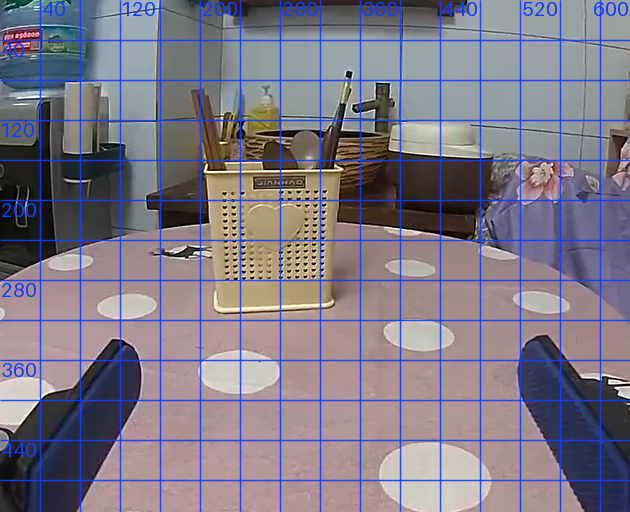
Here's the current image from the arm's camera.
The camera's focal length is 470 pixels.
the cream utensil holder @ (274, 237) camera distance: 492 mm
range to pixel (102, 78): 1139 mm
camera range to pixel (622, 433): 71 mm
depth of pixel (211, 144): 507 mm
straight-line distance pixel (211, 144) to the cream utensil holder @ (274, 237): 129 mm
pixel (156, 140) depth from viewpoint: 1164 mm
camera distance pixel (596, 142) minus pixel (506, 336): 824 mm
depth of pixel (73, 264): 629 mm
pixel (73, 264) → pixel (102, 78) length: 749 mm
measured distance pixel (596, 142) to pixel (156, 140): 1321 mm
